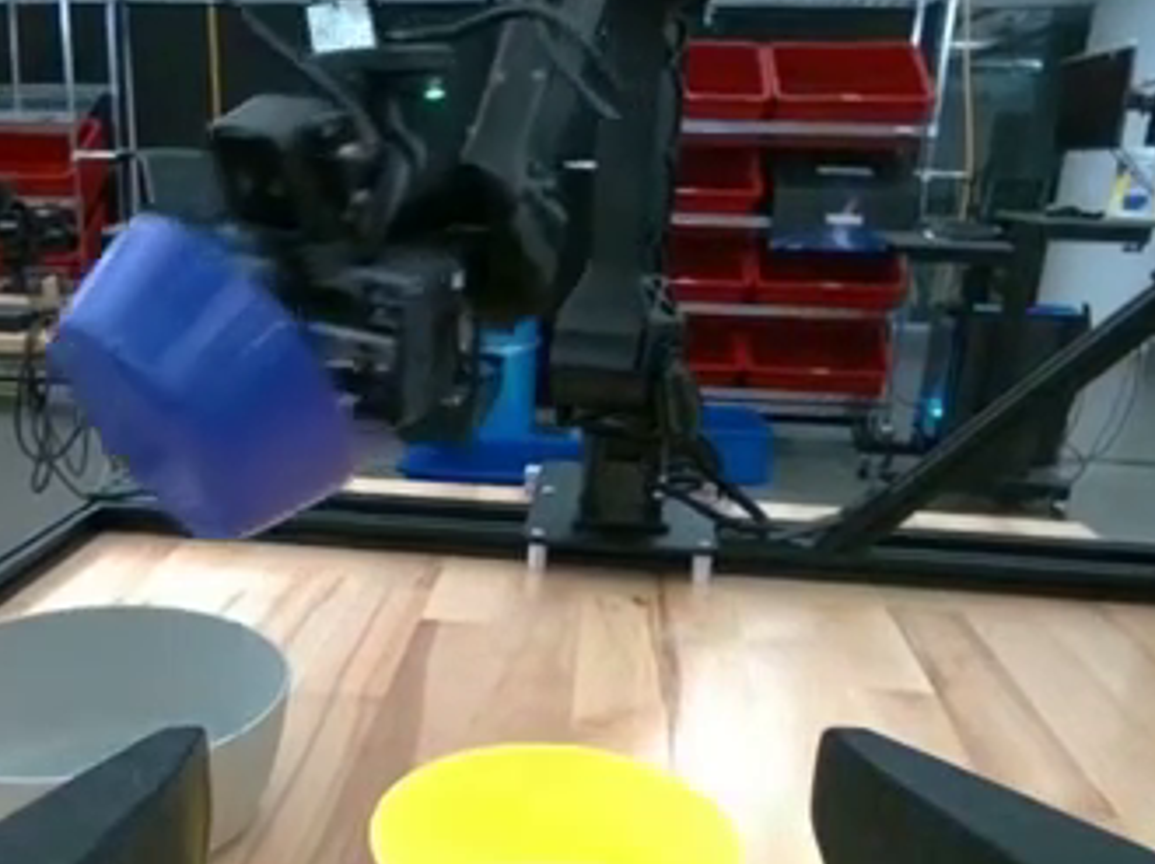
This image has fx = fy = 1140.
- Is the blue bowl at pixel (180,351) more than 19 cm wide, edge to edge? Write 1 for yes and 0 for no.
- 0
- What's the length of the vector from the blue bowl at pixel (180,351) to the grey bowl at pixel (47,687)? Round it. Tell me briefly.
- It's about 20 cm.
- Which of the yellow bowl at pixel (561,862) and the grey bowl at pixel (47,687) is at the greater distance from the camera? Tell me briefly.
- The grey bowl is the farther one.
